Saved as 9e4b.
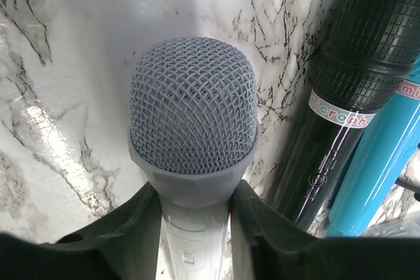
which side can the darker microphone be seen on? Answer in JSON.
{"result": "right"}
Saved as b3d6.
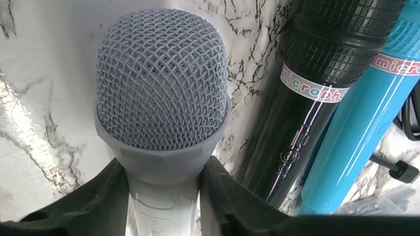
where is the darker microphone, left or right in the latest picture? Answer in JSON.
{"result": "right"}
